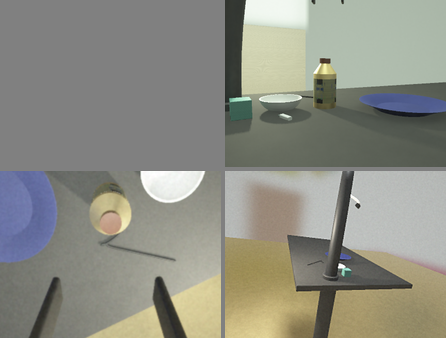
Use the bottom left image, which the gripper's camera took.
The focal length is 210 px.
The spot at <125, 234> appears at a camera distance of 44 cm.
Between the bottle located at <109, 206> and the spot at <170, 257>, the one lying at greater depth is the spot at <170, 257>.
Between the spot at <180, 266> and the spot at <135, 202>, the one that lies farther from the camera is the spot at <180, 266>.
